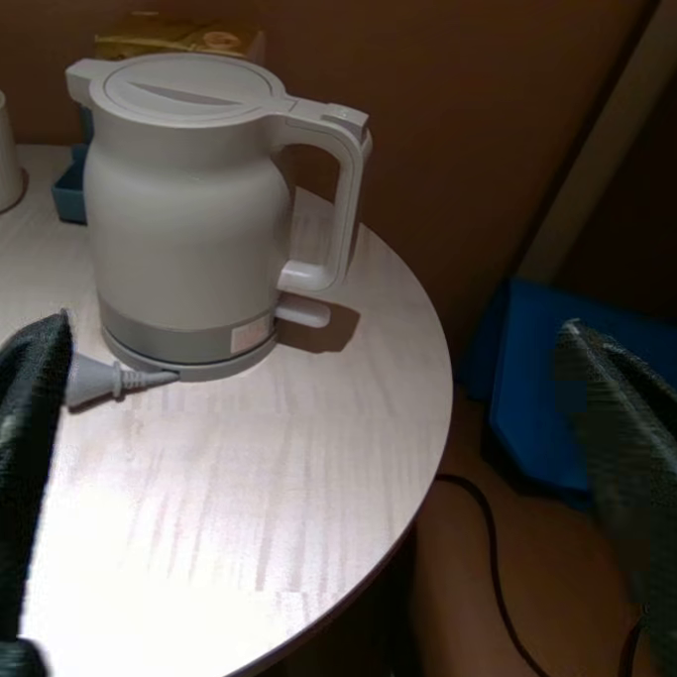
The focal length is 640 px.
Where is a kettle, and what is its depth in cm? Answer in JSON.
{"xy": [196, 115], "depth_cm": 34.1}
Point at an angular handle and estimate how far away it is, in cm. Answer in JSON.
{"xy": [320, 125], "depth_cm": 34.9}
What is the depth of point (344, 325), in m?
0.489
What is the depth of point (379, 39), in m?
0.650
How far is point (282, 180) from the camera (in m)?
0.378
